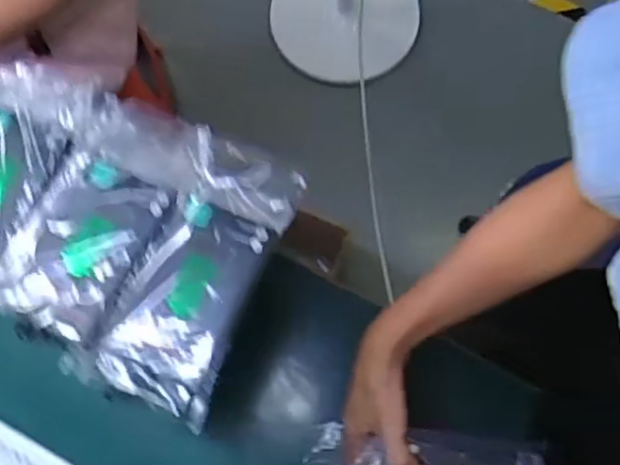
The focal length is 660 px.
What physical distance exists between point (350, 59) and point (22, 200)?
3.747ft

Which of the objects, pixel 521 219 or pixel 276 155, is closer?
pixel 521 219

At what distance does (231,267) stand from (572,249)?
0.263 metres

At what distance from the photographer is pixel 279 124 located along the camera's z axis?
212.9cm

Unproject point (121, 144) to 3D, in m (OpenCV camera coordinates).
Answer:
(-0.163, -0.076, 0.573)

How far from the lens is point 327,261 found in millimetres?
1367

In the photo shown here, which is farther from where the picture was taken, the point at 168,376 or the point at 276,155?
the point at 276,155

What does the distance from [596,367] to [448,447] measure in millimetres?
194

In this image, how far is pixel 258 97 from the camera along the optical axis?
2.031m

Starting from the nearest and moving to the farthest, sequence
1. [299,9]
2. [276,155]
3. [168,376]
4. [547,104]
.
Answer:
[168,376] < [299,9] < [547,104] < [276,155]

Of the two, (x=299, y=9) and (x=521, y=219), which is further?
(x=299, y=9)

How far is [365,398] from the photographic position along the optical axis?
1.902 ft

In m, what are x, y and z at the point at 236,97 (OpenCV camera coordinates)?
(-0.221, -0.404, 1.982)

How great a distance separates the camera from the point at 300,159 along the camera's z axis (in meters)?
2.272

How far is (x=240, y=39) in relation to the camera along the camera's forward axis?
6.867ft

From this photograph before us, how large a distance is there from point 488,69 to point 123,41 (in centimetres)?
113.2

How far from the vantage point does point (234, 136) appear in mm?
2051

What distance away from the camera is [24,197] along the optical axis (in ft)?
1.766

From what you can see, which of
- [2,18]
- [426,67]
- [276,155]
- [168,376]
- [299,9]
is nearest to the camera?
[168,376]

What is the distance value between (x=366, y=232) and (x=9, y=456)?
1905 millimetres

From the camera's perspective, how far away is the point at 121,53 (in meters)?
1.036

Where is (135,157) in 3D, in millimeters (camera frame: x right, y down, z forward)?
(-153, -65, 579)

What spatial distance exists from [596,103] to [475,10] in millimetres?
1328
